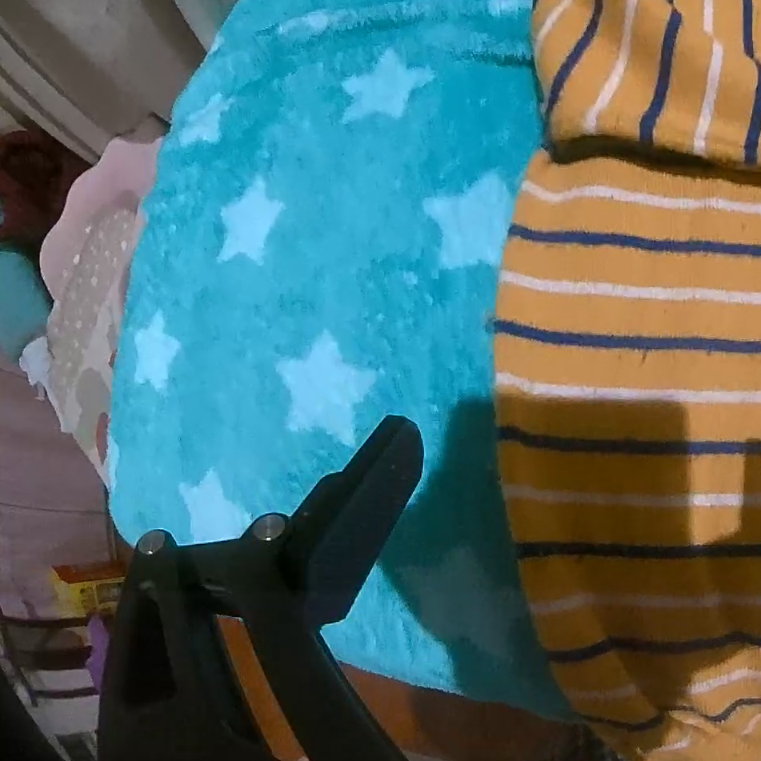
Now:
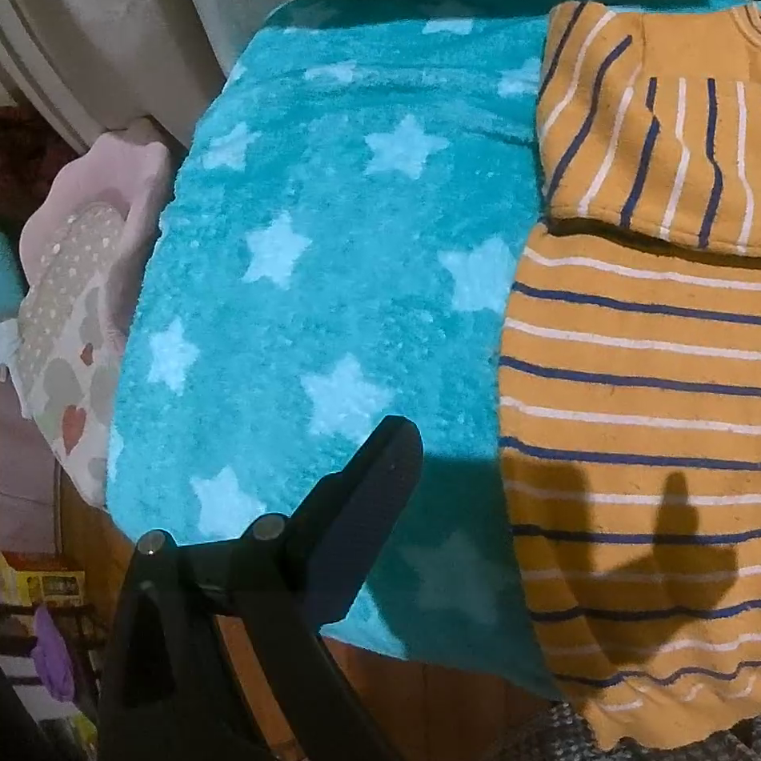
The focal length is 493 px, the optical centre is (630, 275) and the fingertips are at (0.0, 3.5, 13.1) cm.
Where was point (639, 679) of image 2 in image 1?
[686, 713]
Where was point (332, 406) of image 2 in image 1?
[310, 396]
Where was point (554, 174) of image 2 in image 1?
[553, 86]
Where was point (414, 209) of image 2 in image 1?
[396, 153]
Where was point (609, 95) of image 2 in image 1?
out of view
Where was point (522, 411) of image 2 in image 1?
[527, 391]
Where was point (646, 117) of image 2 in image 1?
[663, 9]
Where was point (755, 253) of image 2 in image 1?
out of view
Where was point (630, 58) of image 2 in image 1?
out of view
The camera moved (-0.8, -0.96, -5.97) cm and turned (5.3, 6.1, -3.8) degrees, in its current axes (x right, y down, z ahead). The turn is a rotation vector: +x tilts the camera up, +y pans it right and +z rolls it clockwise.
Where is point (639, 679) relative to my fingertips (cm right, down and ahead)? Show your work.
Match in image 1: (686, 713)
Lens distortion: too large to triangulate
Estimated depth ≈ 17.8 cm
Right of the camera ≈ 0.4 cm
Down from the camera ≈ 19.4 cm
From the fingertips = (right, down, depth) − fingertips = (0.4, 19.4, 17.8) − (0.0, 3.5, 13.1) = (0.4, 15.9, 4.7) cm
Between the fingers? no
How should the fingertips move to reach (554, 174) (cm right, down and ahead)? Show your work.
Match in image 1: (553, 86)
Lens distortion: too large to triangulate
Estimated depth ≈ 25.6 cm
Right of the camera = (x − centre x) × depth / focal length = (554 − 630) × 25.6 / 493 = -3.9 cm
Down from the camera = (y − centre y) × depth / focal length = (174 − 275) × 25.6 / 493 = -5.2 cm
From the fingertips = (right, down, depth) − fingertips = (-3.9, -5.2, 25.6) − (0.0, 3.5, 13.1) = (-3.9, -8.7, 12.5) cm
Between the fingers? no
